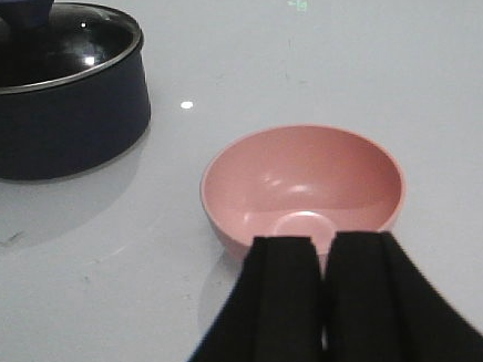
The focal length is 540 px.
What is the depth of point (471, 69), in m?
0.63
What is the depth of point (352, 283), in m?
0.10
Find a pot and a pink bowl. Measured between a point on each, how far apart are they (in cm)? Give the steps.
Pot: pixel (53, 95), depth ≈ 40.8 cm
Pink bowl: pixel (315, 181), depth ≈ 42.3 cm
Gap across the image ≈ 20.5 cm
Depth gap = 42.3 - 40.8 = 1.5 cm
Straight-line distance = √(gap across the image² + depth gap²) = √(20.5² + 1.5²) = 20.6 cm
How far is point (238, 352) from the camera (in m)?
0.08
